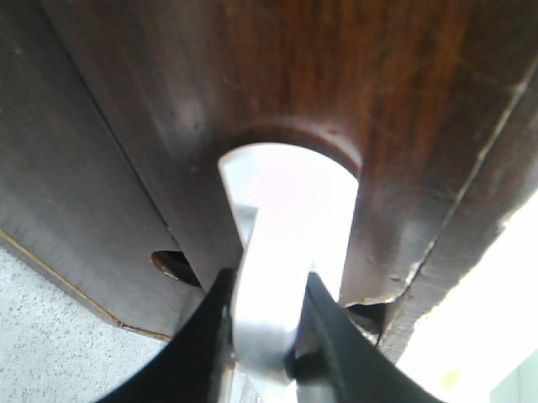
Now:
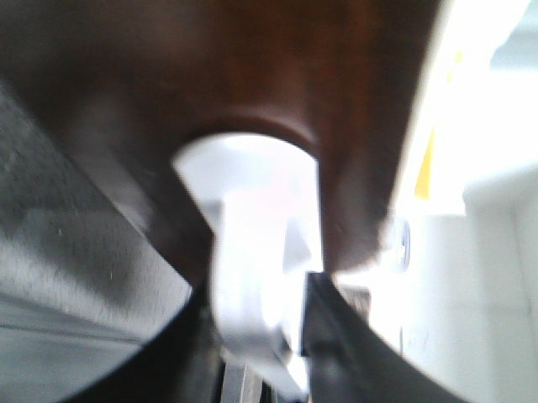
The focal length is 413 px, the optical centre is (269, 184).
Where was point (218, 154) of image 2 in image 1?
moved
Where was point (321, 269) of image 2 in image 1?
moved
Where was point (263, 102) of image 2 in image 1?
moved
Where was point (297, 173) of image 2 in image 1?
moved
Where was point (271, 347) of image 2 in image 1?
moved
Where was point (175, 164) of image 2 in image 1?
moved
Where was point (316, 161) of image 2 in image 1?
moved
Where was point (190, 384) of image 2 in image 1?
on the gripper
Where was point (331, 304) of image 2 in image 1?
on the gripper
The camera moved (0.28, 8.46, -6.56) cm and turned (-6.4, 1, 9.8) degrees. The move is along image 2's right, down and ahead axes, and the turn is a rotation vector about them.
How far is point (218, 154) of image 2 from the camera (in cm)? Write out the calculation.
Same point in image 1: it moved, so can't triangulate
Depth ≈ 8.6 cm
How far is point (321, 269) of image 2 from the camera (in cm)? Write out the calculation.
Same point in image 1: it moved, so can't triangulate
Depth ≈ 12.3 cm
